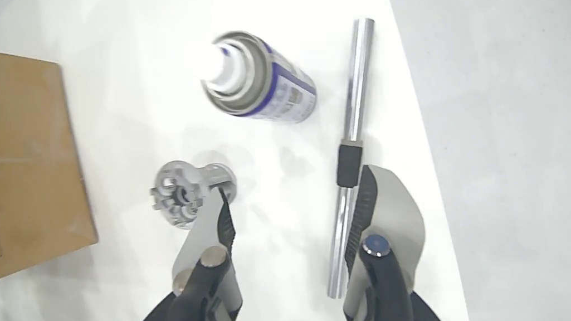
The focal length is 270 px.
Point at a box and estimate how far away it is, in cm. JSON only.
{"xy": [20, 202], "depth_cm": 25.9}
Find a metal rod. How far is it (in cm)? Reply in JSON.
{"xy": [361, 43], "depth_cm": 19.0}
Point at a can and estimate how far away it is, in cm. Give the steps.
Pixel: (277, 92)
Opposite edges: (253, 117), (271, 47)
Span in the image = √((271 − 253)² + (117 − 47)²) = 72 px
Actual span ≈ 3.8 cm
Distance from the camera = focal length × actual span / span in the image = 270 × 3.8 / 72 = 14.2 cm
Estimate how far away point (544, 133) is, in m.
0.678
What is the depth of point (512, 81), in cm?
68.7
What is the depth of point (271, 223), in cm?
25.7
